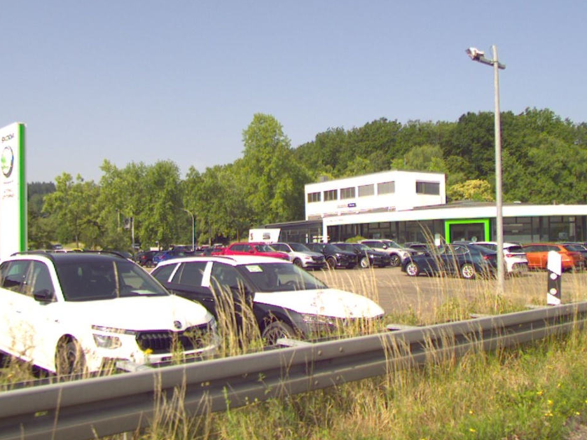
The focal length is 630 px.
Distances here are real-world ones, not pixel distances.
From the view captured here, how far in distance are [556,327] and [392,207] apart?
7436 centimetres

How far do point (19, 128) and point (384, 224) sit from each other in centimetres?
5879

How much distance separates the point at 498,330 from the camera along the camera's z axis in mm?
6053

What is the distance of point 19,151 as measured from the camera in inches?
918

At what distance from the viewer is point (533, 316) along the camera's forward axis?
6402mm

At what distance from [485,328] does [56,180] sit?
65462mm

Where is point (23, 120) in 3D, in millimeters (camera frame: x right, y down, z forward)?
(-10470, -3713, 23465)

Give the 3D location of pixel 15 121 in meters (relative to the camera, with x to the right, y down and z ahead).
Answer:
(-10.75, -3.65, 23.35)

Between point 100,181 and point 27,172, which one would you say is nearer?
point 27,172

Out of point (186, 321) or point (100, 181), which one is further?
point (100, 181)

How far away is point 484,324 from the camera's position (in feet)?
18.6

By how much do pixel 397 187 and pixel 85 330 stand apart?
7538 centimetres

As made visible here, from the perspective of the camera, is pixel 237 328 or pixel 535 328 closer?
pixel 535 328

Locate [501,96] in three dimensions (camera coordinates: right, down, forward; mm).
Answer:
(4337, -2515, 14098)

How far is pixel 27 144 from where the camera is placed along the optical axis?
23605mm

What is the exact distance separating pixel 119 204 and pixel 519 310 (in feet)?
226

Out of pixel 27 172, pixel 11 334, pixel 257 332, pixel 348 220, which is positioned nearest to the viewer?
pixel 11 334

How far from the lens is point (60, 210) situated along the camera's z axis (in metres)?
62.6

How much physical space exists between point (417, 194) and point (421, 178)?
228 centimetres

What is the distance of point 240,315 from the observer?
28.9 feet

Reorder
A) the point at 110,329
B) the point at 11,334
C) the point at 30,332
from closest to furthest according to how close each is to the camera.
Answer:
1. the point at 110,329
2. the point at 30,332
3. the point at 11,334

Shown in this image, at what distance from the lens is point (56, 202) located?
204 feet

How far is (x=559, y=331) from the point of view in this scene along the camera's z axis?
7.04m
